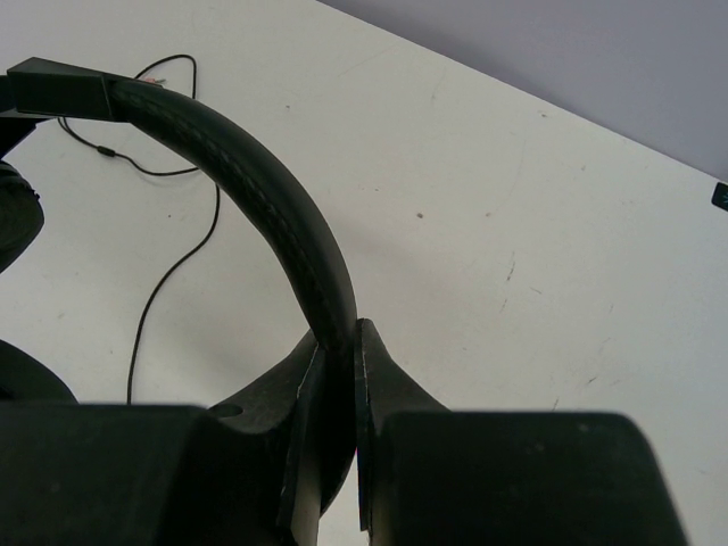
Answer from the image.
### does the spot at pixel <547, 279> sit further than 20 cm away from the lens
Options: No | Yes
Yes

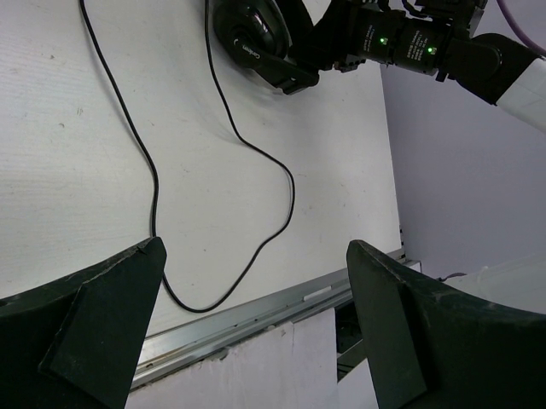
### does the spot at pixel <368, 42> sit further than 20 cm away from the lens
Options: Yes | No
Yes

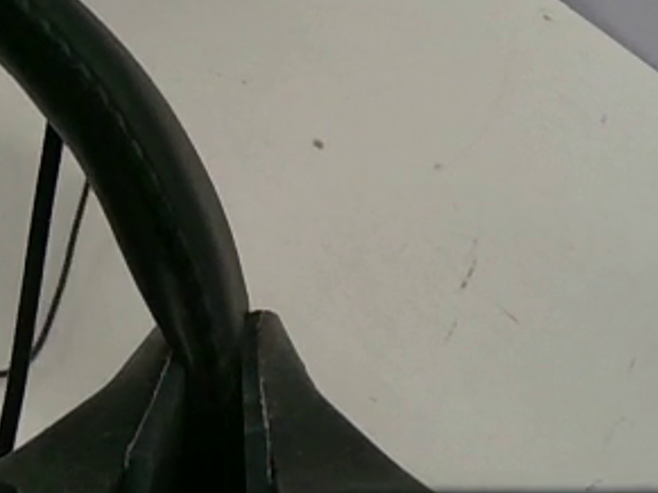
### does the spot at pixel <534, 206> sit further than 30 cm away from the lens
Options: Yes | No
Yes

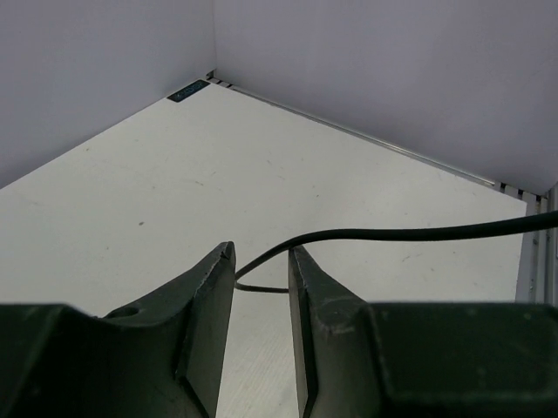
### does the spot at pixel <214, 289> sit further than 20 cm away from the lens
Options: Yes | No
No

